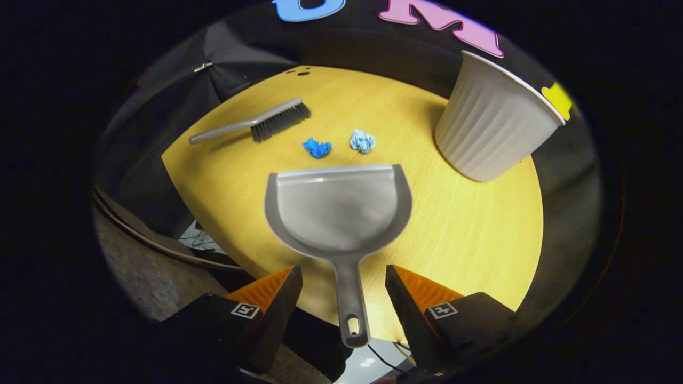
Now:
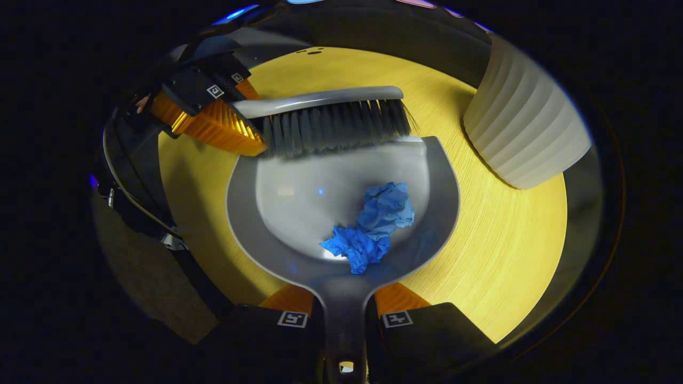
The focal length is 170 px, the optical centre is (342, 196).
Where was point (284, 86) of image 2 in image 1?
hidden
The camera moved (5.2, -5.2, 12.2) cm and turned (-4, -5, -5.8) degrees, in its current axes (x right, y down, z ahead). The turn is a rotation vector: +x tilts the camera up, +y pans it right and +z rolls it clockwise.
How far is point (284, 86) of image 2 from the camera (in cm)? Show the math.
Same point in image 1: hidden, so can't triangulate
Estimated depth ≈ 26.0 cm
